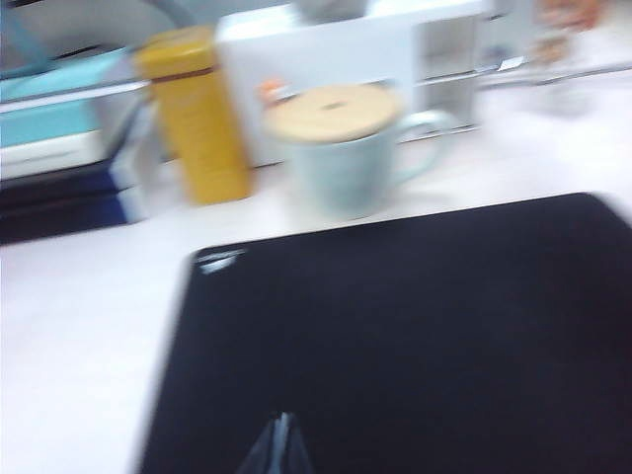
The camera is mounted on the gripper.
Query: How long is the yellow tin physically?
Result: Around 0.142 m.
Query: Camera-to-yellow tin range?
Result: Around 0.344 m.
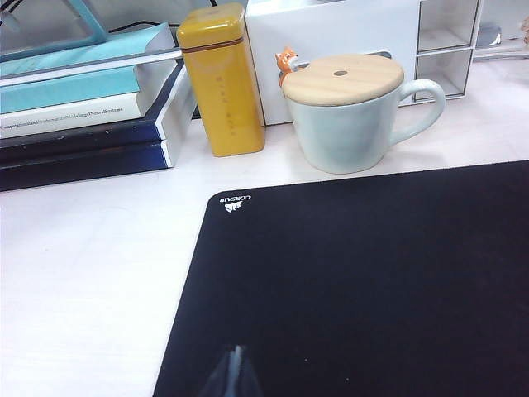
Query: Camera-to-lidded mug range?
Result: Around 0.291 m.
